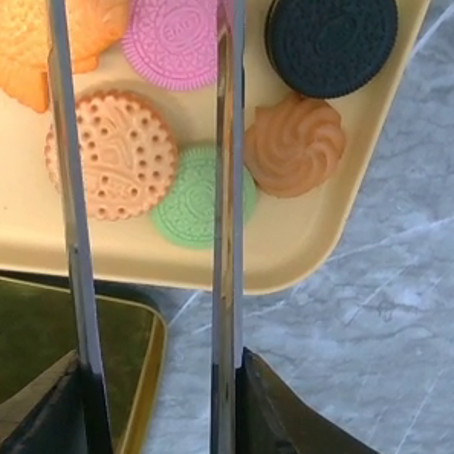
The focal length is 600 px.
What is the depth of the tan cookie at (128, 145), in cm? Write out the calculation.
True size ≈ 4.4 cm
Edges: (123, 92), (135, 215)
Size in pixels = √((135 − 123)² + (215 − 92)²) = 124 px
Distance from the camera = focal length × true size / size in pixels = 600 × 4.4 / 124 = 21.3 cm
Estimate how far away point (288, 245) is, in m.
0.264
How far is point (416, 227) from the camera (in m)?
0.274
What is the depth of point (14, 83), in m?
0.204
